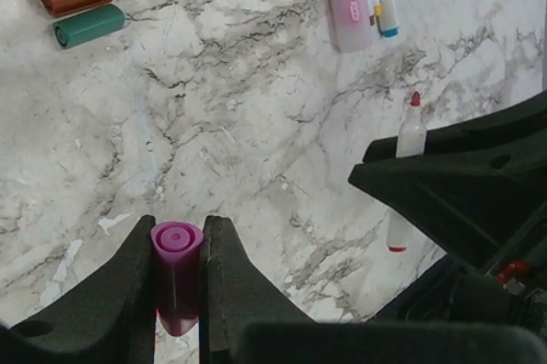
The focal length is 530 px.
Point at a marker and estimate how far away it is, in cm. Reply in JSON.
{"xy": [410, 140], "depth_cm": 26.6}
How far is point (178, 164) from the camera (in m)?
0.287
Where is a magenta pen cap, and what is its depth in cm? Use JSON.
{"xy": [177, 237], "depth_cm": 12.1}
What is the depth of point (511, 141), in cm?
23.8
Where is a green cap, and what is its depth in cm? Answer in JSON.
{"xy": [85, 27], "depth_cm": 22.9}
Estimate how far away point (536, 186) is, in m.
0.215
